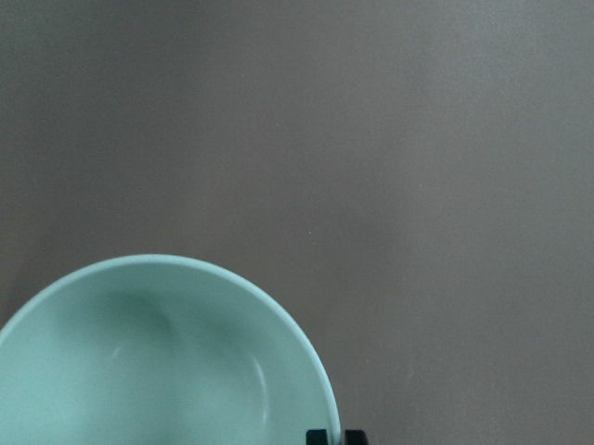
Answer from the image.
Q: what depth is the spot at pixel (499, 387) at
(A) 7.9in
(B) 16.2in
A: (A)
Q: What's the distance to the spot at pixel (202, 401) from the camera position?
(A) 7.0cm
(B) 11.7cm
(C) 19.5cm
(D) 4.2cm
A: (C)
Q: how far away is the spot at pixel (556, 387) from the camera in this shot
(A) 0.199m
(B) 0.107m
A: (A)
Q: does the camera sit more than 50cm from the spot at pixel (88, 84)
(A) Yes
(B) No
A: (B)
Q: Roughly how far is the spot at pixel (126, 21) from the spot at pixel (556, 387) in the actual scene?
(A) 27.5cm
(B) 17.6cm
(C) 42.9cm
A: (A)
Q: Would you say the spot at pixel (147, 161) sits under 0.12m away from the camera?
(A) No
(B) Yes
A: (A)
